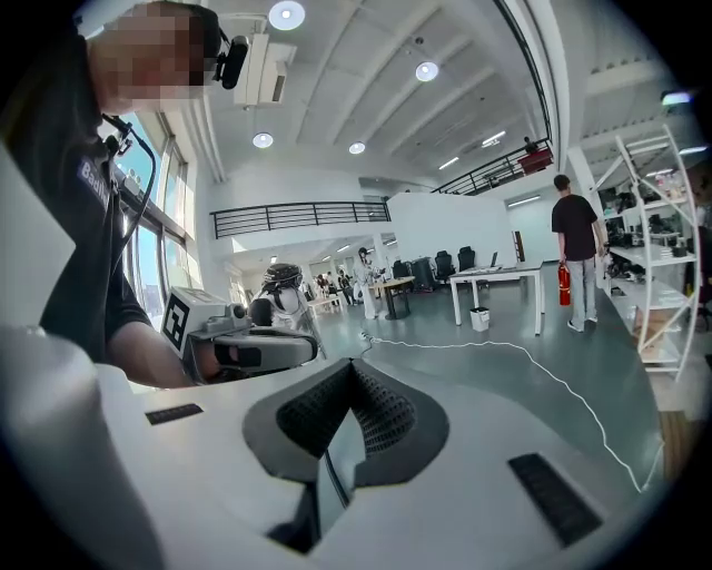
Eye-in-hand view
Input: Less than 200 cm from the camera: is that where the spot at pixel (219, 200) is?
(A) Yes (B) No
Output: (B) No
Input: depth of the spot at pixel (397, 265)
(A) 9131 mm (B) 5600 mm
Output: (B) 5600 mm
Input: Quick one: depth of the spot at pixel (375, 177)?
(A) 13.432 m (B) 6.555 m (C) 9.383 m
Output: (B) 6.555 m
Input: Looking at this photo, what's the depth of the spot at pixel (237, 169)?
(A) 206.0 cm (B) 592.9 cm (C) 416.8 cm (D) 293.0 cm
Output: (C) 416.8 cm
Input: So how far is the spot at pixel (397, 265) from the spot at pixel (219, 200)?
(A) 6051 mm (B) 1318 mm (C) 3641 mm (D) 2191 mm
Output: (A) 6051 mm
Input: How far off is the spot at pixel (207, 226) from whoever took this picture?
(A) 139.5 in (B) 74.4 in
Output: (A) 139.5 in
